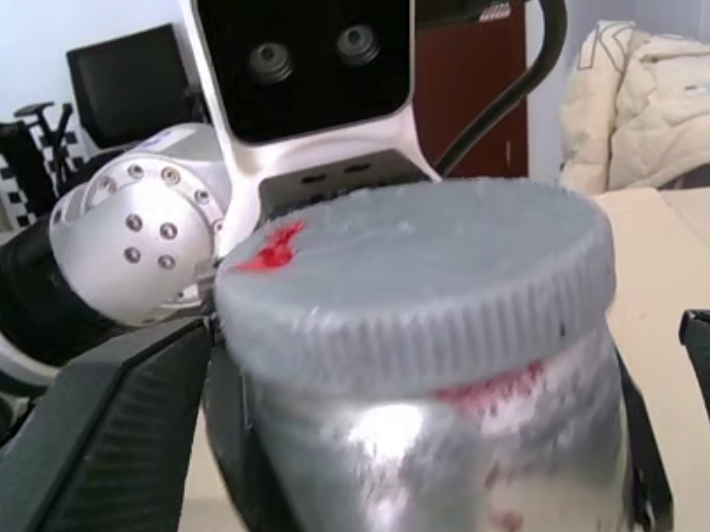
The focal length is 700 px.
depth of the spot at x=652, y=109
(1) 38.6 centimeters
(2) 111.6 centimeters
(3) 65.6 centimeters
2

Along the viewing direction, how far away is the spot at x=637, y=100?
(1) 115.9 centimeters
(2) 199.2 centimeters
1

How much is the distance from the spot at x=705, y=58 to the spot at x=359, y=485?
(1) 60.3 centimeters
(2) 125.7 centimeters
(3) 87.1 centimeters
2

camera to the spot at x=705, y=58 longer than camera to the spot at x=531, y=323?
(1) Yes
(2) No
1

